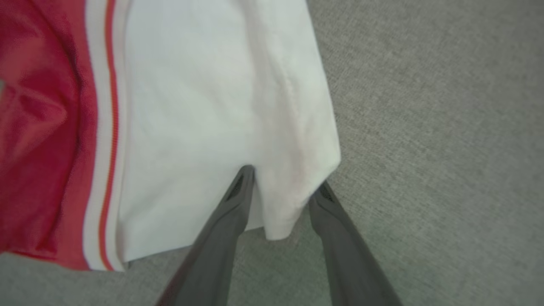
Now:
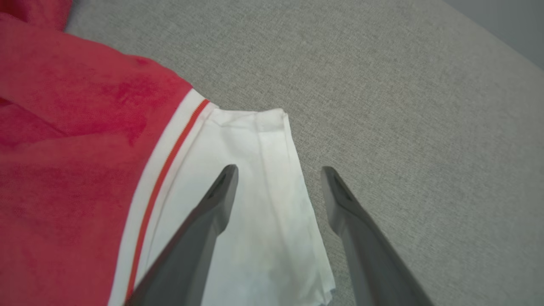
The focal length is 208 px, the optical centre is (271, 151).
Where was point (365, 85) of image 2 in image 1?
[481, 121]
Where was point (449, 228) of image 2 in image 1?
out of view
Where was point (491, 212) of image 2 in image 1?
out of view
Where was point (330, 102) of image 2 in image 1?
[428, 151]
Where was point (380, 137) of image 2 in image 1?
[494, 205]
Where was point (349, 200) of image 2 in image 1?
on the gripper
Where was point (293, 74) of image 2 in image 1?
[373, 106]
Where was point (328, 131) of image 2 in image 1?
[422, 198]
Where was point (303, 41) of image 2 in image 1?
[390, 49]
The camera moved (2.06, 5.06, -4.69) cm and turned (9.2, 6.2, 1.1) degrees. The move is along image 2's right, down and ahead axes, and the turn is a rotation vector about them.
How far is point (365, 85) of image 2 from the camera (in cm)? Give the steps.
Same point in image 1: (481, 121)
Lens distortion: too large to triangulate
Estimated depth ≈ 15.7 cm
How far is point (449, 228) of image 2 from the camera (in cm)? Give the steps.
Same point in image 1: out of view, so can't triangulate
Estimated depth ≈ 14.4 cm
